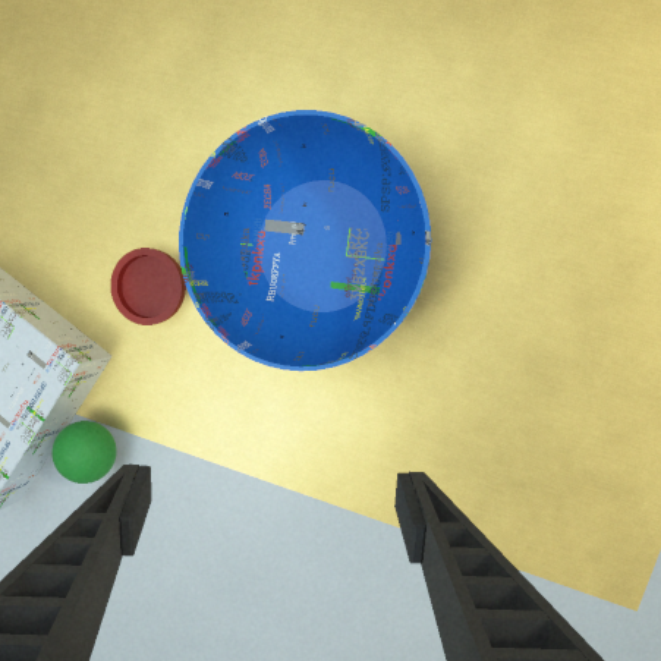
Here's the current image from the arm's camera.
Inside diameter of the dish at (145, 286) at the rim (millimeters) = 42
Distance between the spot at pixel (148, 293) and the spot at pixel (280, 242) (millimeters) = 100
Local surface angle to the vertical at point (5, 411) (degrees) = 90
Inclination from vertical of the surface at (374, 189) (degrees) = 46
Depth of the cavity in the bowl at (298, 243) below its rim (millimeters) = 61
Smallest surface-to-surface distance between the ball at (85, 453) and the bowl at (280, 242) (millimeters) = 124
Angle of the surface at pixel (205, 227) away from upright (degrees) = 16
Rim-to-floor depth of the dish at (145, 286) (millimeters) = 7
